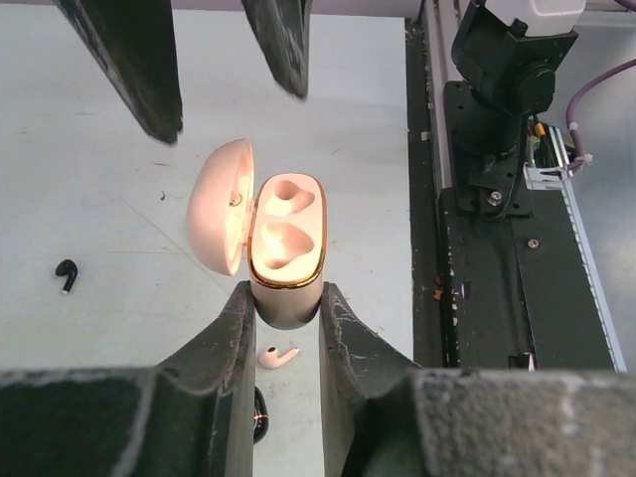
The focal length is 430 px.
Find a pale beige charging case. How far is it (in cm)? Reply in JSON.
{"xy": [277, 224], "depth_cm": 12.7}
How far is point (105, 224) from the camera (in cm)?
42.3
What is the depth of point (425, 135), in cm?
50.1
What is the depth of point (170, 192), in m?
0.444
